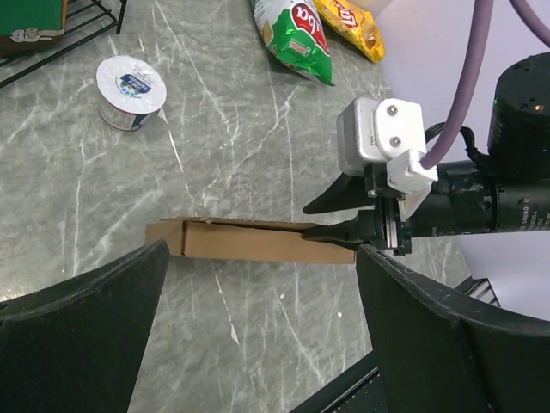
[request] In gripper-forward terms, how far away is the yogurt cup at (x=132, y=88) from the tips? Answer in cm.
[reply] 25.4 cm
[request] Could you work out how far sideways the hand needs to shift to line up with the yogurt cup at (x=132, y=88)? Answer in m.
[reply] 0.153 m to the left
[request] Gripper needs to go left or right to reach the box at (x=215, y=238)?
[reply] Left
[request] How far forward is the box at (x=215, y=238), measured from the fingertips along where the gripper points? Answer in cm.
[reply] 8.2 cm
